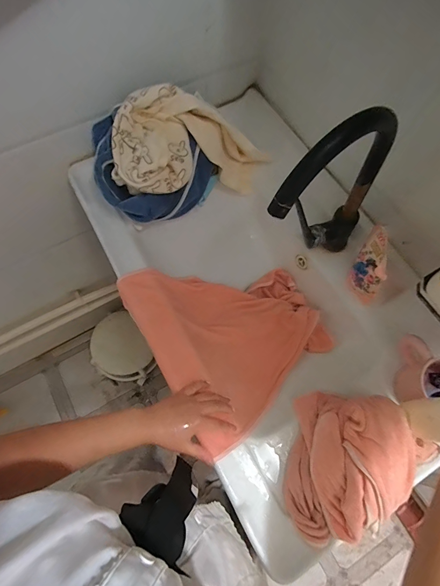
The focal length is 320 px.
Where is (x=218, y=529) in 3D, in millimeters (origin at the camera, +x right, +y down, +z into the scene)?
(-2, 295, 400)

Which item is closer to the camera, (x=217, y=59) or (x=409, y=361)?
(x=409, y=361)

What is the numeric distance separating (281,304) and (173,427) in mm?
332

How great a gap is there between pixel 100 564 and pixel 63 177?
684mm

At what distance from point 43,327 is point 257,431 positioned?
0.811m

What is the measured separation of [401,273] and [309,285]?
0.558ft

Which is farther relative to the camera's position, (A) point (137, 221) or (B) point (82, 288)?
(B) point (82, 288)

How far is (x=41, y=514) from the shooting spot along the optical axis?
0.755 feet

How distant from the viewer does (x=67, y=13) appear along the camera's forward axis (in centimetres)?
45.7

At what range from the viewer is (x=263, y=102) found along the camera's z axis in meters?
0.706

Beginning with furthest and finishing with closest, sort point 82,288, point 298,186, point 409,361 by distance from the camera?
point 82,288, point 409,361, point 298,186

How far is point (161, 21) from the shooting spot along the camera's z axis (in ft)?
1.792

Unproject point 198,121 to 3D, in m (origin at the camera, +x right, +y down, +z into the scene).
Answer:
(-0.037, -0.299, 0.560)

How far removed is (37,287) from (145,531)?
804 mm

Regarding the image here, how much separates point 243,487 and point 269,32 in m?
0.798

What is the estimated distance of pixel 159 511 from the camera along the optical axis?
1.077 feet

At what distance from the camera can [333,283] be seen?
634mm

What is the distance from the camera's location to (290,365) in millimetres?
609

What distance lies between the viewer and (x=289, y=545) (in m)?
0.435

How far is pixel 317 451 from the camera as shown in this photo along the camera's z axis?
0.454 metres

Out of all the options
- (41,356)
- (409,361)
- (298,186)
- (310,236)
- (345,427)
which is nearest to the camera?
(298,186)

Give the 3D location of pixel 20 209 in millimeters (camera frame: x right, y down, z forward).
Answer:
(-438, -182, 704)

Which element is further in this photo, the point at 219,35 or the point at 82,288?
the point at 82,288
